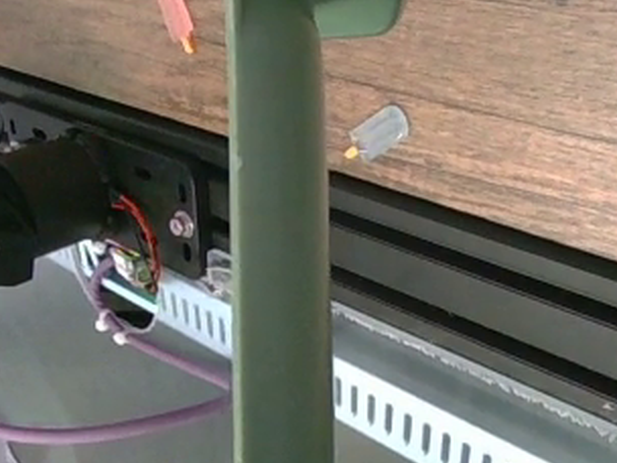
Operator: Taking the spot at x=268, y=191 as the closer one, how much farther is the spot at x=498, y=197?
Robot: about 23.1 centimeters
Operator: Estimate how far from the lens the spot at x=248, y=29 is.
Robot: about 8.1 centimeters
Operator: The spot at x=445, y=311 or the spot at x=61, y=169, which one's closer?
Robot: the spot at x=445, y=311
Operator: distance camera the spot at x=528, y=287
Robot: about 31.1 centimeters
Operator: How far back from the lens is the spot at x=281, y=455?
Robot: about 7.2 centimeters
